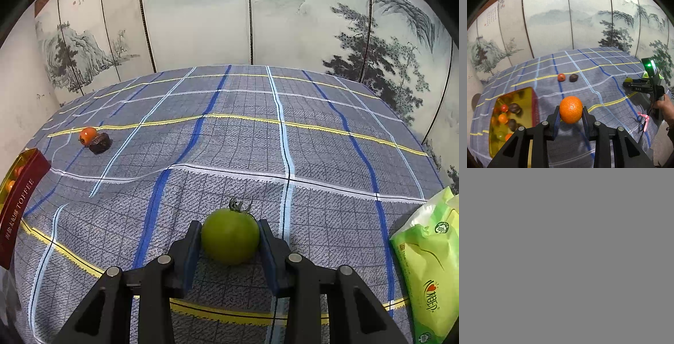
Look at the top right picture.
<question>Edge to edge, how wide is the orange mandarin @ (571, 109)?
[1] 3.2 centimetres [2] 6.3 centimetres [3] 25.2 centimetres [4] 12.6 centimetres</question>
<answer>1</answer>
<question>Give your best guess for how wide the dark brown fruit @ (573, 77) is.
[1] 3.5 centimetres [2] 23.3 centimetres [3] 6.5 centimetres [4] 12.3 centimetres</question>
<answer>1</answer>
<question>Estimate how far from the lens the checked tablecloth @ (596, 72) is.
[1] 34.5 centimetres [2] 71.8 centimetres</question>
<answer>1</answer>
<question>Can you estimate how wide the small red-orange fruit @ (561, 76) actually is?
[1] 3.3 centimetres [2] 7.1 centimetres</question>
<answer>1</answer>
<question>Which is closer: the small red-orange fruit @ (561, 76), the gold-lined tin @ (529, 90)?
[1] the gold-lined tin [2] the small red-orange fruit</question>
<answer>1</answer>
